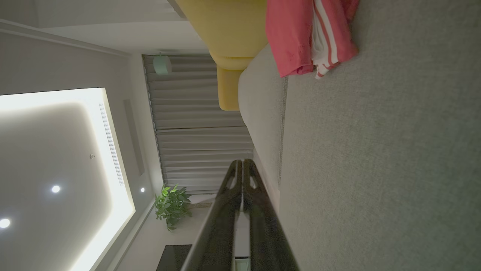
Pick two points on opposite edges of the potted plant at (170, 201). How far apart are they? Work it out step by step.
True size ≈ 58.0 cm
Edges: (162, 191), (182, 217)
Apparent size = √((182 − 162)² + (217 − 191)²) = 33 px
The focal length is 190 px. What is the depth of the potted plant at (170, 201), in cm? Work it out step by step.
Distance = focal length × true size ÷ apparent size = 190 × 58.0 ÷ 33 = 333.9 cm
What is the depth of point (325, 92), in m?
0.216
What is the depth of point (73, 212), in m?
1.912
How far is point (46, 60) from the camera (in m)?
1.749
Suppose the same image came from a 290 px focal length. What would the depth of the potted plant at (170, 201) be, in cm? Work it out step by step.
Distance = focal length × true size ÷ apparent size = 290 × 58.0 ÷ 33 = 509.7 cm
